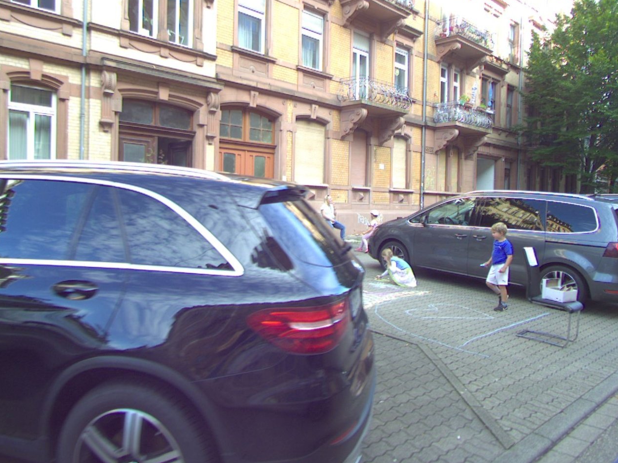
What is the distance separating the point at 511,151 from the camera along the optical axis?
91.9 feet

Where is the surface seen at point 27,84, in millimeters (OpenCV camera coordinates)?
(-6299, -3153, 10103)

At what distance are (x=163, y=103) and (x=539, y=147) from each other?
21.0m

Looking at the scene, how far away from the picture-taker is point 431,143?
21882mm

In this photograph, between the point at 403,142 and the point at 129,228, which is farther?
the point at 403,142

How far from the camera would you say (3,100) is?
9.58 meters

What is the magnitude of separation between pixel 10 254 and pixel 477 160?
25.4 m

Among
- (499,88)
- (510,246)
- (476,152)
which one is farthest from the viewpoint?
(499,88)

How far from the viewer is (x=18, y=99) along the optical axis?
1032 cm

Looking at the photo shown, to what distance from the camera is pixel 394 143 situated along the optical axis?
790 inches

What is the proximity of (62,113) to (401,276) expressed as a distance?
8172 mm

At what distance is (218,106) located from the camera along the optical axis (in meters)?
13.3

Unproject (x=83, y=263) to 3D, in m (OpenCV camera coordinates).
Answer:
(-1.48, 0.21, 3.08)

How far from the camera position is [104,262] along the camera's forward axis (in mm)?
3180

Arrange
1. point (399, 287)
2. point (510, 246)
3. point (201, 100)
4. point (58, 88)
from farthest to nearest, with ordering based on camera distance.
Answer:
point (201, 100), point (58, 88), point (399, 287), point (510, 246)

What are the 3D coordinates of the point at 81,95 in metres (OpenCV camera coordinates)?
(-5.34, -3.07, 10.79)

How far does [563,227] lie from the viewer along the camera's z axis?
778cm

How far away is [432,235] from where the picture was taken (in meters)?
9.25

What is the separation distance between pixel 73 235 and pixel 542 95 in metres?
32.9

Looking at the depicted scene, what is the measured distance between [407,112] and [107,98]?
1306 centimetres

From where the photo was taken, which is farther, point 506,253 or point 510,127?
point 510,127

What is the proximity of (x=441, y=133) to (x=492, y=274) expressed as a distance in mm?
15708

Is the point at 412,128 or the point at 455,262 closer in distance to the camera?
the point at 455,262
